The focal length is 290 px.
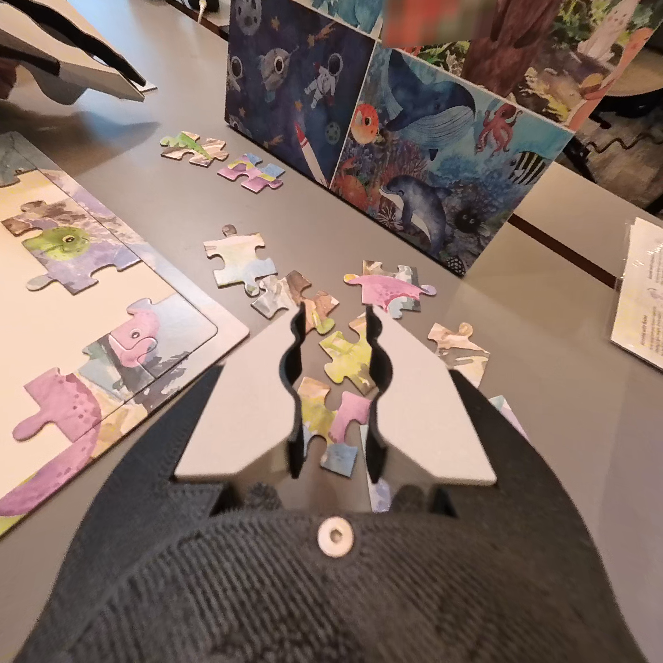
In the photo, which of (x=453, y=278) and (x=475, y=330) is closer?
(x=475, y=330)

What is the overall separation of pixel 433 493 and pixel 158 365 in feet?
0.569

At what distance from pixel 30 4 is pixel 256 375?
369mm

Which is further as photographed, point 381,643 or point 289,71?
point 289,71

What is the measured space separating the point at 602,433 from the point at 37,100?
1.878ft

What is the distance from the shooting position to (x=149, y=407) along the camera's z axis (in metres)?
0.168

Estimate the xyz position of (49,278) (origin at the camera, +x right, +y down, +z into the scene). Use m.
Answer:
(-0.187, -0.035, 0.200)

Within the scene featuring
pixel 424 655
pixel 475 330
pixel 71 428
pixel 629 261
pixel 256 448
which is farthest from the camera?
pixel 629 261

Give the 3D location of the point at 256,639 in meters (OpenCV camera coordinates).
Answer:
(-0.010, 0.041, 0.040)

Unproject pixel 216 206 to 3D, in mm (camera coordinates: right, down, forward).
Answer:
(-99, -109, 258)

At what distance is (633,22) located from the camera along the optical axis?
14.6 centimetres

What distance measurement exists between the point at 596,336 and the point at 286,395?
0.278 m

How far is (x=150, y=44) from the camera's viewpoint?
39.8 centimetres

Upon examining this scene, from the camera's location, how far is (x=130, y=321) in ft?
0.631

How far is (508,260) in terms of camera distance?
0.272 m

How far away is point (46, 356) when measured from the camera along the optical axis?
175 mm

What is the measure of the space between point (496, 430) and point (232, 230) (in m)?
0.239

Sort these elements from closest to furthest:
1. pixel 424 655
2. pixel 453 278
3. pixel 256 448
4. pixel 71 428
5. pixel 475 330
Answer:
1. pixel 424 655
2. pixel 256 448
3. pixel 71 428
4. pixel 475 330
5. pixel 453 278

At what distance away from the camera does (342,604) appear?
42mm

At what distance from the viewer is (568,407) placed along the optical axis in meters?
0.201

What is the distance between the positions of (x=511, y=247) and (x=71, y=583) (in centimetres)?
34.2

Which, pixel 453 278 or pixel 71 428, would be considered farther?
pixel 453 278

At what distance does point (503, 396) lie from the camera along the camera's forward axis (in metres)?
0.199
